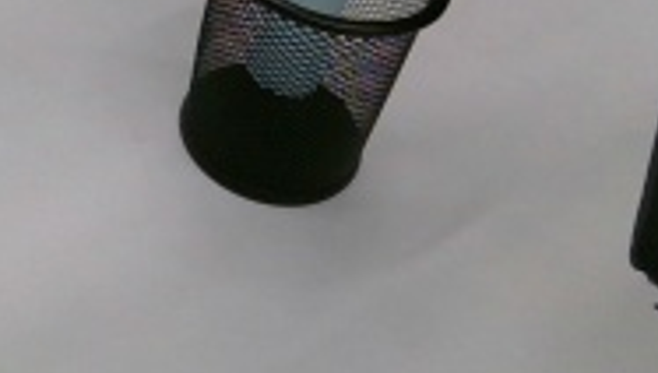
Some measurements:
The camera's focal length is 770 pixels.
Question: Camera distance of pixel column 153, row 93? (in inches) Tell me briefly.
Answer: The scene depth at pixel column 153, row 93 is 13.5 inches.

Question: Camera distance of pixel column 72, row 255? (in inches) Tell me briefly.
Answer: The scene depth at pixel column 72, row 255 is 10.8 inches.

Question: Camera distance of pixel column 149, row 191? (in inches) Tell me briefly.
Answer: The scene depth at pixel column 149, row 191 is 12.0 inches.

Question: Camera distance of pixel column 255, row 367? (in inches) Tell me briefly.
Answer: The scene depth at pixel column 255, row 367 is 10.7 inches.

